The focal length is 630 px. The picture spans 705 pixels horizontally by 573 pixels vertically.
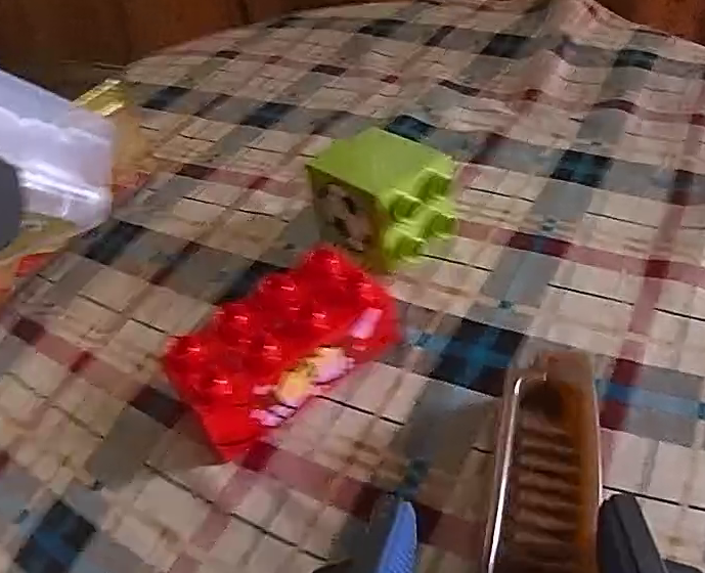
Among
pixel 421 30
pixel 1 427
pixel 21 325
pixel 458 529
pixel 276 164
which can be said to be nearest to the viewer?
pixel 458 529

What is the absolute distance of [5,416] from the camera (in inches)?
7.59

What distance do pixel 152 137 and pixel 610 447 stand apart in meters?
0.277

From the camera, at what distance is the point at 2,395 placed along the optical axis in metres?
0.201

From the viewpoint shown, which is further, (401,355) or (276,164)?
(276,164)

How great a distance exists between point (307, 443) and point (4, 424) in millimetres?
113

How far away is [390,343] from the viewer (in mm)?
185

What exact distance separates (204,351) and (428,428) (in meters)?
0.064

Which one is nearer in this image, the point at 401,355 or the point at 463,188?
the point at 401,355

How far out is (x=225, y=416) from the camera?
0.515 ft

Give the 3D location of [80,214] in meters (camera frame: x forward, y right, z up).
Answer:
(0.130, -0.061, 0.017)

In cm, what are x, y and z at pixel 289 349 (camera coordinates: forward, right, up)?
(16.6, -1.7, -1.6)

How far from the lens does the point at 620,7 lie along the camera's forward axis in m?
0.528

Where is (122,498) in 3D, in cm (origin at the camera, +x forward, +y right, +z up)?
(16.0, -6.7, -5.6)

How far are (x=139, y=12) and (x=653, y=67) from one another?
2.132ft

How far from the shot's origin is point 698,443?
5.40 inches

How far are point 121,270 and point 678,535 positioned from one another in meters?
0.215

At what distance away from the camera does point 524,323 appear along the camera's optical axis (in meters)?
0.181

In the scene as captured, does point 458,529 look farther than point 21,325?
No

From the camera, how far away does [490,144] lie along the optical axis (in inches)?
10.22

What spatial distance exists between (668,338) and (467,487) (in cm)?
7.6

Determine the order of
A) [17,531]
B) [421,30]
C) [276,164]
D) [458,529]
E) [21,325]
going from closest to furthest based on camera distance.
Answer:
[458,529]
[17,531]
[21,325]
[276,164]
[421,30]

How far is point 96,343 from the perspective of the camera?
0.692ft
